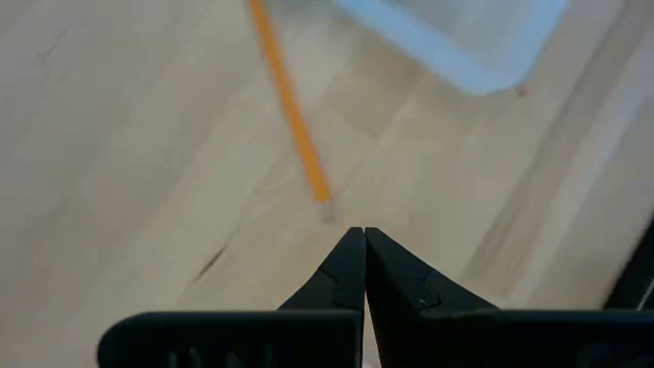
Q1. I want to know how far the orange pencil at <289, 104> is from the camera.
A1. 21.7 cm

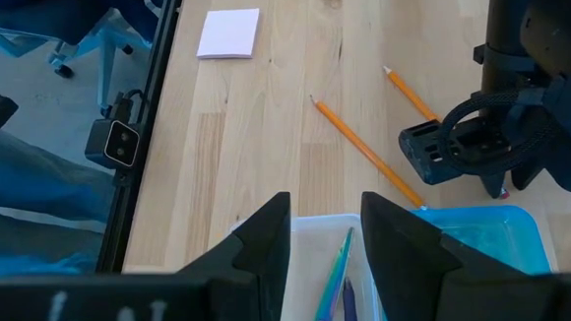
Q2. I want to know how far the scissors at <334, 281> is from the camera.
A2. 29.7 cm

